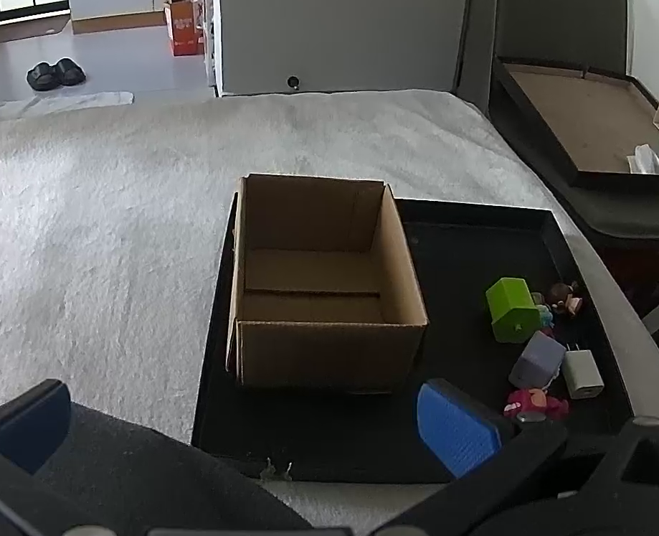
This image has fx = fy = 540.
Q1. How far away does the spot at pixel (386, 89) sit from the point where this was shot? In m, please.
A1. 1.770

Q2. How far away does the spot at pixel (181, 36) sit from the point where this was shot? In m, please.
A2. 1.972

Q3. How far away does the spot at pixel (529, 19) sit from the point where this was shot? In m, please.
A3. 0.886

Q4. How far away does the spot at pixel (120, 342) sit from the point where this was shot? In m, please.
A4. 0.433

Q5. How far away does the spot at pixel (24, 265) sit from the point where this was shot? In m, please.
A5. 0.488

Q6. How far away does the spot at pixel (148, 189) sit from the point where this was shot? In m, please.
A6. 0.622

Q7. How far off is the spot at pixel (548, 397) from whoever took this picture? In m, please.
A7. 0.413

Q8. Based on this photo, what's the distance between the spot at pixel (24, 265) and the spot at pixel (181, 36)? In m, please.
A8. 1.780

